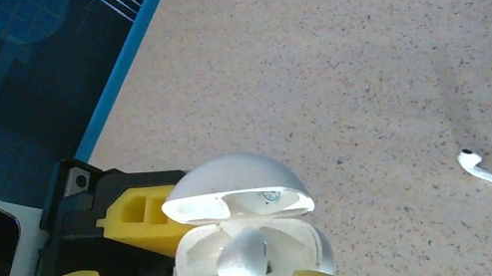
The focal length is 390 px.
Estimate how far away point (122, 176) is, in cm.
15.5
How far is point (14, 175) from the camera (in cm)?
71.0
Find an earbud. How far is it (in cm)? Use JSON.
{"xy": [470, 159], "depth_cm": 27.5}
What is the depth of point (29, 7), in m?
0.679
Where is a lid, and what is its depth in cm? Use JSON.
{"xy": [238, 185], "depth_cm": 11.0}
